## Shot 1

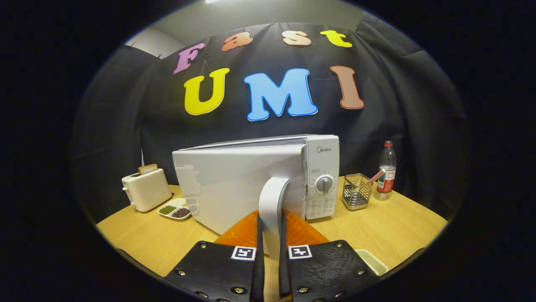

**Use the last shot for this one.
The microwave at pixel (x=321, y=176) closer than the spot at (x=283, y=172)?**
no

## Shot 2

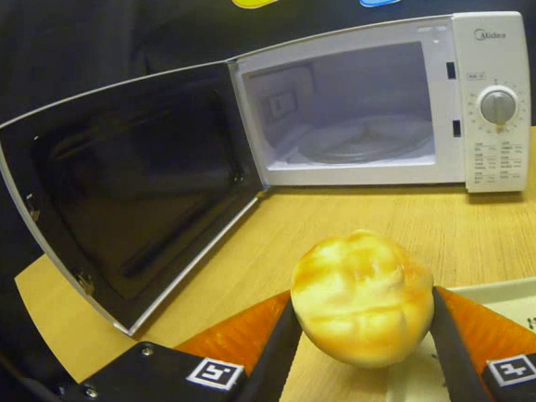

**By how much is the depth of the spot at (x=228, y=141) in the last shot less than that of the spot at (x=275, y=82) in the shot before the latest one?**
154 mm

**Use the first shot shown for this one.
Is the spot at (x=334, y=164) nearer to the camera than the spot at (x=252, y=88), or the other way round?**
the spot at (x=334, y=164)

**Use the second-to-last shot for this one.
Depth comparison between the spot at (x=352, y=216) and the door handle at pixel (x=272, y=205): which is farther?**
the spot at (x=352, y=216)

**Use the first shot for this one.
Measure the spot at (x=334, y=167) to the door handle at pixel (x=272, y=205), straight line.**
approx. 209 mm

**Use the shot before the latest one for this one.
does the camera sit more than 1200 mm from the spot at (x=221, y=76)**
no

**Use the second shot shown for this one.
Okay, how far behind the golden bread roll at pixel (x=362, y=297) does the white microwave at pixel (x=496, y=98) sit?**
approx. 103 mm

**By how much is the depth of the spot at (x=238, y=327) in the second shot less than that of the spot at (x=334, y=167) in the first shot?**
156 mm

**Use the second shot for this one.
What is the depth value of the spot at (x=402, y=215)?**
approx. 324 mm

